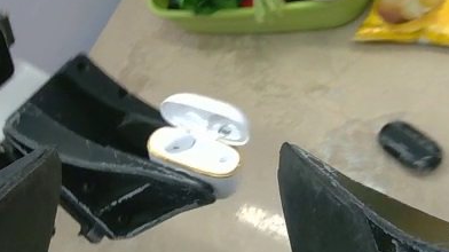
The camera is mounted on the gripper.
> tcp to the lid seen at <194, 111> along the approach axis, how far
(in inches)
2.9 inches
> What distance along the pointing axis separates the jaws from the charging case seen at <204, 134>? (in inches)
2.5 inches
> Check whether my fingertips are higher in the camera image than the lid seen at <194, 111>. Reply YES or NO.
NO
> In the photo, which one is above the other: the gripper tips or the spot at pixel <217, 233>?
the gripper tips
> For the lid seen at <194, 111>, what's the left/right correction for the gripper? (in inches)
0.5 inches to the right
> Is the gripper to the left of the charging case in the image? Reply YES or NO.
YES
